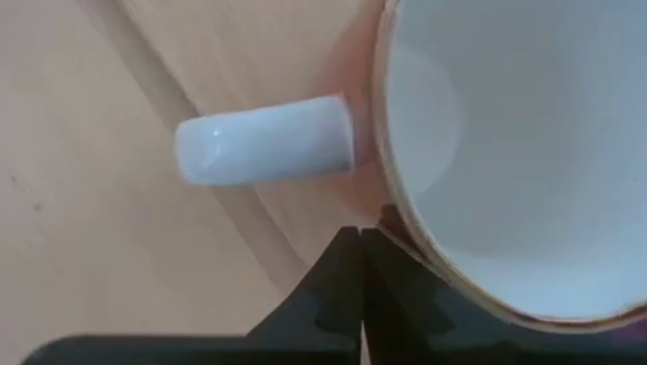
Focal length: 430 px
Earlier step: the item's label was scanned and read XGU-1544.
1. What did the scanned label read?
XGU-1544
2. Could you figure out which of the spot at pixel (398, 281) and the spot at pixel (93, 212) is farther away?
spot at pixel (93, 212)
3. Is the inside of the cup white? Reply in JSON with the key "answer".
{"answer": "yes"}
4. Need depth of the white handle seen at (268, 140) from the camera. Report lengths in centimeters.
11.2
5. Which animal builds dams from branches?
The beaver.
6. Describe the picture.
A close-up from above shows a cup with a pale handle on a light wooden-looking surface, with dark gripper parts at the bottom edge.
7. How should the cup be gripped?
Gently, by its handle or rim.
